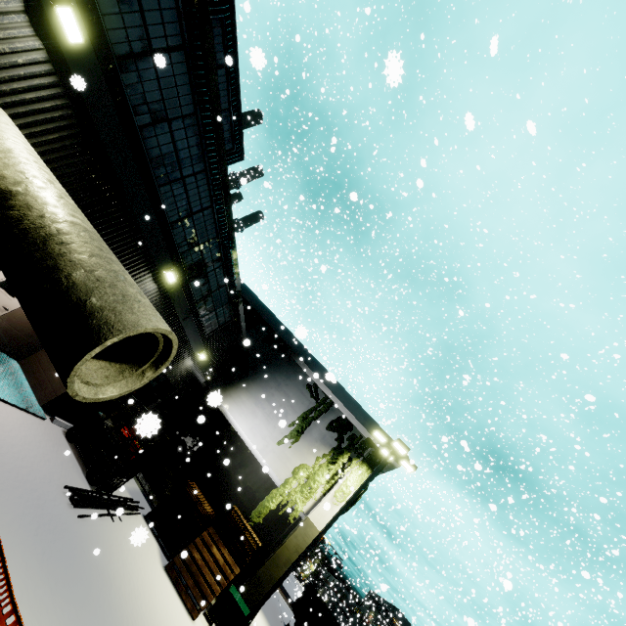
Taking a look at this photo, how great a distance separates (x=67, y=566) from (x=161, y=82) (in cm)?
1032

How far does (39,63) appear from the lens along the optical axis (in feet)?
16.5

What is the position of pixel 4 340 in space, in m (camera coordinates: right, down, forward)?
(-9.80, 0.89, 9.94)

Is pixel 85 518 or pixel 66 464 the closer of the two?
pixel 85 518

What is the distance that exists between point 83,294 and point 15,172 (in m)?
2.26

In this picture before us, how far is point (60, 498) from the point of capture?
795cm

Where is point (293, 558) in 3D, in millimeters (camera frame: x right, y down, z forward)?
(-859, 11077, 14094)

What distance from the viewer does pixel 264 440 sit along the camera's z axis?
17109 millimetres

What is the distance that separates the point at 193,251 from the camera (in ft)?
33.9

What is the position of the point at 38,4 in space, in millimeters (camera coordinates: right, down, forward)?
(-4068, -4575, 4641)

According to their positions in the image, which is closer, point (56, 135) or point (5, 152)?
point (5, 152)

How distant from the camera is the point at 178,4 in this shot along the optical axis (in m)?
5.79

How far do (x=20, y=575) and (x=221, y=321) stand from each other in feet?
33.1

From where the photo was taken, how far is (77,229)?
3617 millimetres

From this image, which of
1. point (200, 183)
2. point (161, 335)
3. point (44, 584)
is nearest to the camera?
point (161, 335)

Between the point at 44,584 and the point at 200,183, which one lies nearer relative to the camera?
the point at 44,584

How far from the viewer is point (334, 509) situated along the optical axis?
603 inches

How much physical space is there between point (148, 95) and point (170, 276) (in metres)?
4.92

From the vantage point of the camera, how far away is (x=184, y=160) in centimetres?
799

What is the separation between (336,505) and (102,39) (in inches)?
706

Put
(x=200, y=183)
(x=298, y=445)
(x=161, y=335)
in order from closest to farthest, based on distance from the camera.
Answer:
(x=161, y=335) < (x=200, y=183) < (x=298, y=445)

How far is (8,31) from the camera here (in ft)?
15.1

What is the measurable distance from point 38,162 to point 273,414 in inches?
622
